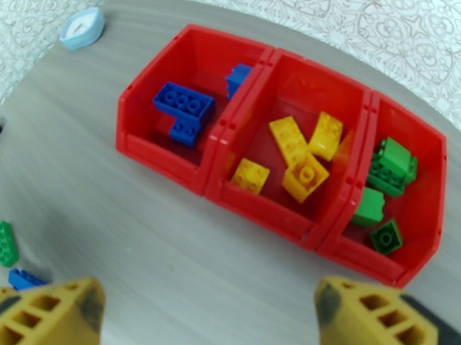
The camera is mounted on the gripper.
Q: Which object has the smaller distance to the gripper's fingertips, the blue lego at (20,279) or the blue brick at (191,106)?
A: The blue brick.
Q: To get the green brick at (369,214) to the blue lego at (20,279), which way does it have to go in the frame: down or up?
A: Down.
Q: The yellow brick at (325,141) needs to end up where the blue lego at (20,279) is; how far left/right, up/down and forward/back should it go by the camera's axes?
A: Left by 36.7cm, then down by 16.9cm, then back by 4.4cm.
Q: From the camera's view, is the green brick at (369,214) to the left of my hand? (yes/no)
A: No.
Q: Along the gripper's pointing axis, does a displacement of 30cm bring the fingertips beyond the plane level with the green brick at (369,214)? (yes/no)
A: Yes.
